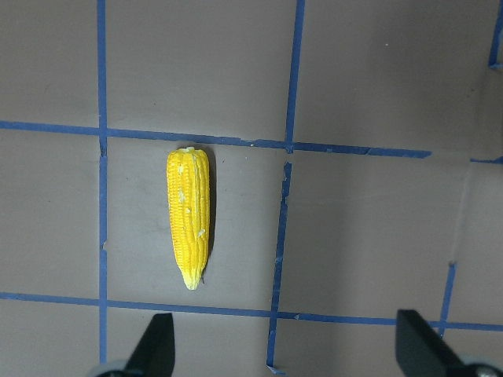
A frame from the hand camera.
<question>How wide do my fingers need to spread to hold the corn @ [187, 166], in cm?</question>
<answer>4.6 centimeters</answer>
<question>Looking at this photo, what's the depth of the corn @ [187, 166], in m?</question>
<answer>0.425 meters</answer>
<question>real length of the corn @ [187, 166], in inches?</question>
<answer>7.2 inches</answer>
